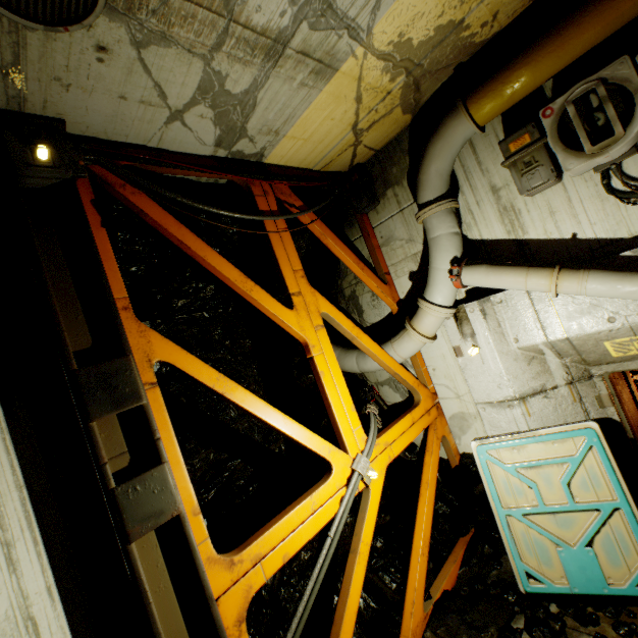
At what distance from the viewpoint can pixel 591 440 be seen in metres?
4.21

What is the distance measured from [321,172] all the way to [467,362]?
4157 mm

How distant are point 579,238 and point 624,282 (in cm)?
93

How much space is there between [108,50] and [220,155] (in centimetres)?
183

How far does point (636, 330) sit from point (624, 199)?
158 centimetres

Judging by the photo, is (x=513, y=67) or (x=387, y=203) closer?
(x=513, y=67)

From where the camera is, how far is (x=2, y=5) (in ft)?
6.94

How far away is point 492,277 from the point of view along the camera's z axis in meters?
4.52

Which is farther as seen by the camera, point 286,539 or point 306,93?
point 306,93

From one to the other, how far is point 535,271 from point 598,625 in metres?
4.29

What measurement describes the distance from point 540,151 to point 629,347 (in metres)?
2.73

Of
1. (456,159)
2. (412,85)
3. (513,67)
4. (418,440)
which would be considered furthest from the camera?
(418,440)

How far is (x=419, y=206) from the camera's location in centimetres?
499

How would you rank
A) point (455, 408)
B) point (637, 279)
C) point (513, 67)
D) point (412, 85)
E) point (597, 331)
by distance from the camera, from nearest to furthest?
point (637, 279) → point (513, 67) → point (597, 331) → point (412, 85) → point (455, 408)

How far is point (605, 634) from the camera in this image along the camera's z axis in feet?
12.4

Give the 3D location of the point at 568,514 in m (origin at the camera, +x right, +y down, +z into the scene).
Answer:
(3.29, 2.58, 4.32)

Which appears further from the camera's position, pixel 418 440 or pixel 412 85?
pixel 418 440

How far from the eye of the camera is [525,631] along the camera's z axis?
13.5 feet

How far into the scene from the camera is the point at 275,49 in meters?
3.19

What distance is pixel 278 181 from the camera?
507 cm

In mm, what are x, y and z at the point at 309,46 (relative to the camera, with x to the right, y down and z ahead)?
(-99, -2771, 3289)

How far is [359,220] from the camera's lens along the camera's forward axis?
6352 mm

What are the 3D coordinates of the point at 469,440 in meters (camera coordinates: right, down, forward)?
(2.74, 2.22, 5.96)
